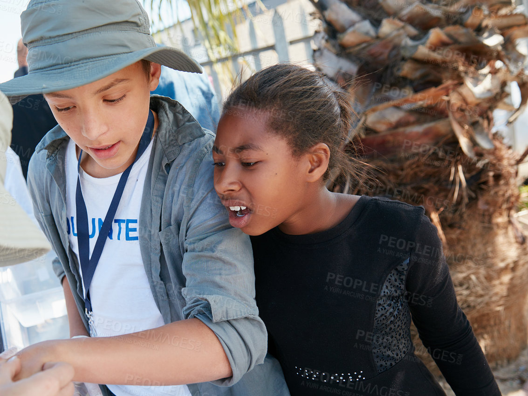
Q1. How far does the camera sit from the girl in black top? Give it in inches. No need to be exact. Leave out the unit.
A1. 35

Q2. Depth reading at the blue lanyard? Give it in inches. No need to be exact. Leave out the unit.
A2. 35

